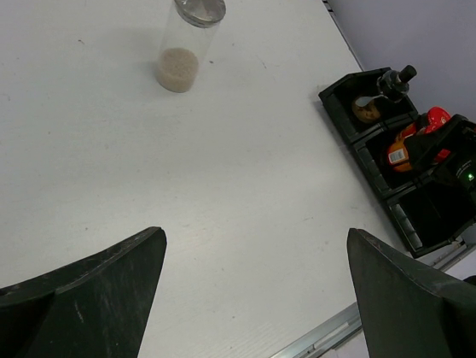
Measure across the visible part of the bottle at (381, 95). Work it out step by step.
Actual span ≈ 14.3 cm
Edges: (357, 117), (413, 68)
Span in the image = √((413 − 357)² + (117 − 68)²) = 74 px
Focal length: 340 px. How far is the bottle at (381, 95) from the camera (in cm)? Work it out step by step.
Depth = focal length × actual span ÷ span in the image = 340 × 14.3 ÷ 74 = 65.7 cm
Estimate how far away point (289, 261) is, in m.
0.520
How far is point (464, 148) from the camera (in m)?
0.486
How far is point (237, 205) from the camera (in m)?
0.515
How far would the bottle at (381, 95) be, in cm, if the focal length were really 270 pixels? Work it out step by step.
Depth = focal length × actual span ÷ span in the image = 270 × 14.3 ÷ 74 = 52.2 cm
